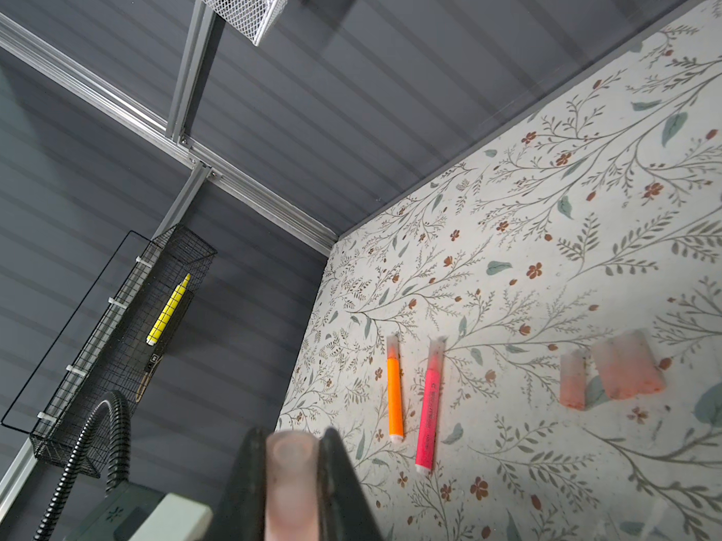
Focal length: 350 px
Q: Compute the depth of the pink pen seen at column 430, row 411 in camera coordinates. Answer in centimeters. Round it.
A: 40 centimeters.
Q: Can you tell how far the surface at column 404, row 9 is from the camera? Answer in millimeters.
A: 470 millimeters.
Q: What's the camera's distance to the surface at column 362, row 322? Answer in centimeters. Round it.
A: 61 centimeters.
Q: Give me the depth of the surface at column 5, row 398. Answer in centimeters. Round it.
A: 47 centimeters.
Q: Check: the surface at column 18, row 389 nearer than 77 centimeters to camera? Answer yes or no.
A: Yes.
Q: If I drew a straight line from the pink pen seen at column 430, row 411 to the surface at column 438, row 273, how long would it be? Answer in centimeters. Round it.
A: 18 centimeters.
